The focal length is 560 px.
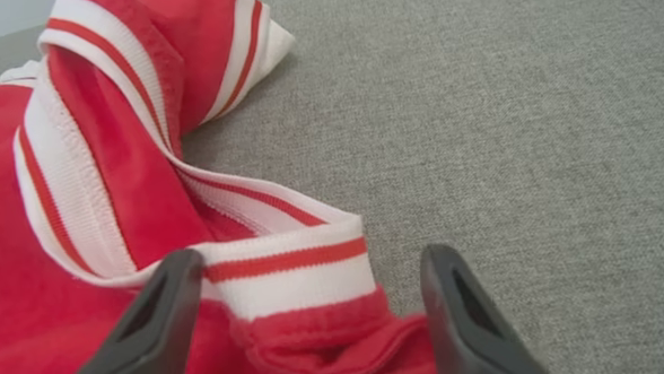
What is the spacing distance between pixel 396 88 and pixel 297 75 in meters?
0.043

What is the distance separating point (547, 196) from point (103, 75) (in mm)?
127

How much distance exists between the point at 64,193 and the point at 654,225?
153 millimetres

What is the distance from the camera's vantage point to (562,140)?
0.167 m

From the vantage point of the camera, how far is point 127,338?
0.266 ft

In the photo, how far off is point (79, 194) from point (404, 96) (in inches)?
4.38

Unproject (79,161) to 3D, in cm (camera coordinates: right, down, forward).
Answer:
(-6.7, -0.7, 14.7)

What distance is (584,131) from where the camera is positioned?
168 mm

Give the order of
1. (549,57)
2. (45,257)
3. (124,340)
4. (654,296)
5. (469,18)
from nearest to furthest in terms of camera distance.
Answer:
(124,340)
(654,296)
(45,257)
(549,57)
(469,18)

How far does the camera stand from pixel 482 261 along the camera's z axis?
0.143 metres

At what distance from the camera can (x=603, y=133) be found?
0.545ft

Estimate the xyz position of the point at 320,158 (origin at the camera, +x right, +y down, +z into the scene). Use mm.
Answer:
(-4, -9, 183)

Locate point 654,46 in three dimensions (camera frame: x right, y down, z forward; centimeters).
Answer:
(11.1, -4.8, 19.1)

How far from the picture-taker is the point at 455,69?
203 millimetres

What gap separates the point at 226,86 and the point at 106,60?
54 mm

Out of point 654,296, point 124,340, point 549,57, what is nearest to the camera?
point 124,340

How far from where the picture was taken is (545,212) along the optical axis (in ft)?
0.492

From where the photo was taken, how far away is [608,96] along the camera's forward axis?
0.582 ft

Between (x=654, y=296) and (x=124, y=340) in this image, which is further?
(x=654, y=296)

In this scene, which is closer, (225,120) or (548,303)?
(548,303)

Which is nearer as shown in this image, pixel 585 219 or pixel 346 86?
pixel 585 219

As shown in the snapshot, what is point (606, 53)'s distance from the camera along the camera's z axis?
193 millimetres

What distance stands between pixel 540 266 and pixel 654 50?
102 mm
